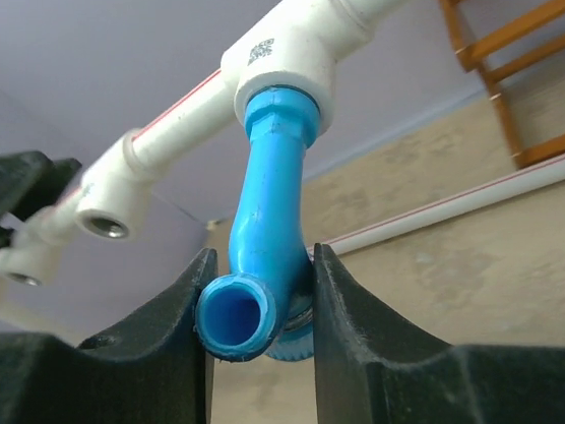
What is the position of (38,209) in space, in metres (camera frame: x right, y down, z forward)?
(-0.219, -0.002, 0.386)

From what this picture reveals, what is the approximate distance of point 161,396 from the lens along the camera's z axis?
69 millimetres

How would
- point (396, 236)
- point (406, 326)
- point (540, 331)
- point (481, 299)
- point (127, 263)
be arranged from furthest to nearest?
point (127, 263) > point (396, 236) > point (481, 299) > point (540, 331) > point (406, 326)

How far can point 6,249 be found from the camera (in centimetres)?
35.2

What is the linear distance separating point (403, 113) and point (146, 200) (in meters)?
0.538

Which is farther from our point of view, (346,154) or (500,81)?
(346,154)

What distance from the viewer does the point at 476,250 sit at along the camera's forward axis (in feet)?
1.688

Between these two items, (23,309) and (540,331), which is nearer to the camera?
(540,331)

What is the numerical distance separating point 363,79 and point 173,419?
2.134ft

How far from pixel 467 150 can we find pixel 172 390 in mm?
604

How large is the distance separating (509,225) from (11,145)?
0.813m

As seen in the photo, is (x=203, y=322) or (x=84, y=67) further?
(x=84, y=67)

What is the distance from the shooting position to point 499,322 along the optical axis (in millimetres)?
452

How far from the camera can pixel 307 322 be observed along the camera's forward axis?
0.128 meters

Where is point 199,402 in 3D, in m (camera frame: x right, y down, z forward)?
(-0.020, 0.046, 0.105)

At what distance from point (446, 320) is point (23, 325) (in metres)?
0.536

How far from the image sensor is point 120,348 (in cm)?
6.7

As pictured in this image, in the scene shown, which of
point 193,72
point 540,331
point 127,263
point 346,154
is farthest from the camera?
point 127,263

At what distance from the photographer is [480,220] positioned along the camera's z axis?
0.530 meters

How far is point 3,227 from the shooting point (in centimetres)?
35.1

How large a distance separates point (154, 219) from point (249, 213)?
86.8cm

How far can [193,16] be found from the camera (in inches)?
24.42

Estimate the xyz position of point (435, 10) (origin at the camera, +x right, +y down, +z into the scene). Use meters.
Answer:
(0.196, -0.259, 0.570)
